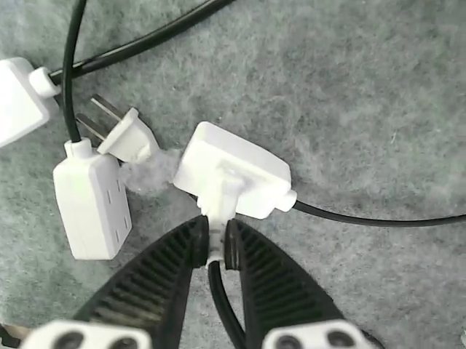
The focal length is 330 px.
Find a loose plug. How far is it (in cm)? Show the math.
Pixel: (124, 134)
Edge pixels: (102, 140), (138, 114)
Span in the image = √((138 - 102)² + (140 - 114)²) = 44 px
Actual span ≈ 2.1 cm
Distance = focal length · actual span / span in the image = 330 · 2.1 / 44 = 15.8 cm
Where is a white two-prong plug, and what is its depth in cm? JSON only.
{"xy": [216, 207], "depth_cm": 13.1}
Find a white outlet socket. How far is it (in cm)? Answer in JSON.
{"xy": [233, 171], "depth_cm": 12.9}
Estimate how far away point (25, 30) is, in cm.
13.6
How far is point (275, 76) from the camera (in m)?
0.144
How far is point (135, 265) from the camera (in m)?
0.096
